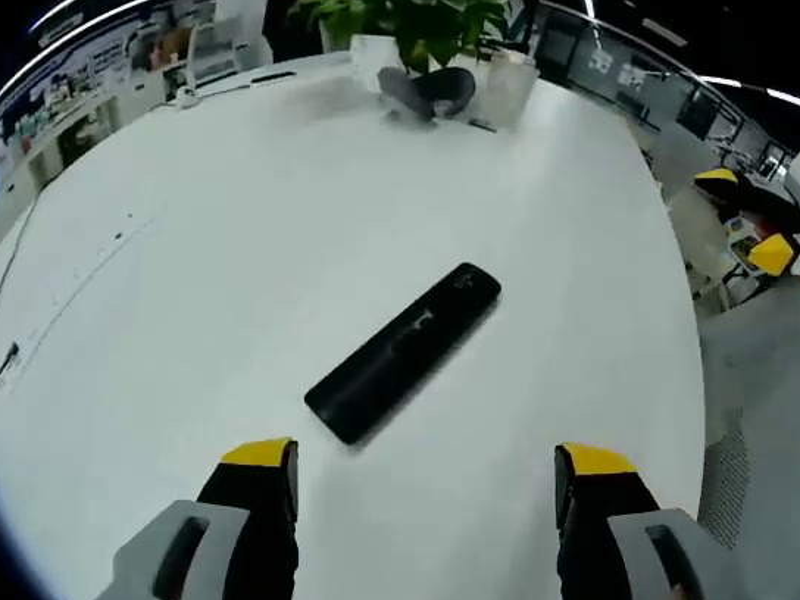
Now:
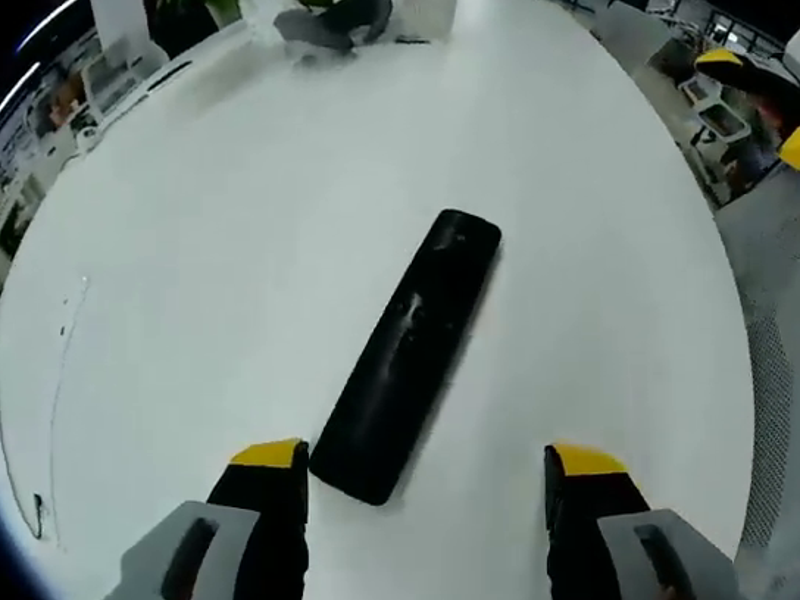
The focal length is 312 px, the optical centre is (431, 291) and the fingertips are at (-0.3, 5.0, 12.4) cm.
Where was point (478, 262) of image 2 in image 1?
[477, 301]
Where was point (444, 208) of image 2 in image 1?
[464, 261]
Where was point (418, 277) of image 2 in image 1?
[432, 299]
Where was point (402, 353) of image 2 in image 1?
[405, 341]
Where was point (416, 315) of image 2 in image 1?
[423, 323]
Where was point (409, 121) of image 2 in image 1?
[460, 191]
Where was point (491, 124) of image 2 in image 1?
[524, 210]
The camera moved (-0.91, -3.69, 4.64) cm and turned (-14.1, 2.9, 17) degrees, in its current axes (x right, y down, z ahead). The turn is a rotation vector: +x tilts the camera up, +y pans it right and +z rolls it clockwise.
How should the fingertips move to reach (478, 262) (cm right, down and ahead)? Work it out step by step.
Match in image 1: (477, 301)
Lens distortion: small
With the camera's turn undone = (477, 301) rotated by (14.1, -2.9, -17) degrees = (452, 212)
Shift in y = 212 − 262 = -50 px
Pixels from centre = 212 − 291 = -79 px
Depth = (focal length × move down − pixels from centre × move ahead) ÷ shift = (312 × (-3.69) − (-79) × 4.64) ÷ (-50) = (-1151.28 − (-366.56)) ÷ (-50) = -784.72 ÷ (-50) = 15.7 cm
Right of the camera = (x − centre x) × depth ÷ focal length = (478 − 431) × 15.7 ÷ 312 = 2.4 cm
Down from the camera = (y − centre y) × depth ÷ focal length = (262 − 291) × 15.7 ÷ 312 = -1.5 cm
From the fingertips = (right, down, depth) − fingertips = (2.4, -1.5, 15.7) − (-0.3, 5.0, 12.4) = (2.7, -6.5, 3.3) cm
Is that point where the fingertips would close? no
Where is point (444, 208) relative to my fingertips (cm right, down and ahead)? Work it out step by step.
Match in image 1: (464, 261)
Lens distortion: small
With the camera's turn undone = (464, 261) rotated by (14.1, -2.9, -17) degrees = (427, 175)
Shift in y = 175 − 208 = -33 px
Pixels from centre = 175 − 291 = -116 px
Depth = (focal length × move down − pixels from centre × move ahead) ÷ shift = (312 × (-3.69) − (-116) × 4.64) ÷ (-33) = (-1151.28 − (-538.24)) ÷ (-33) = -613.04 ÷ (-33) = 18.6 cm
Right of the camera ≈ 0.8 cm
Down from the camera ≈ -5.1 cm
From the fingertips = (right, down, depth) − fingertips = (0.8, -5.1, 18.6) − (-0.3, 5.0, 12.4) = (1.1, -10.1, 6.2) cm
Is that point where the fingertips would close? no
